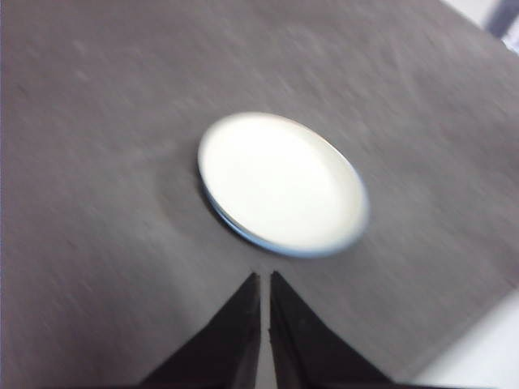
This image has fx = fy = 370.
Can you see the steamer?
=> Nope
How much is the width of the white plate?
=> 233 mm
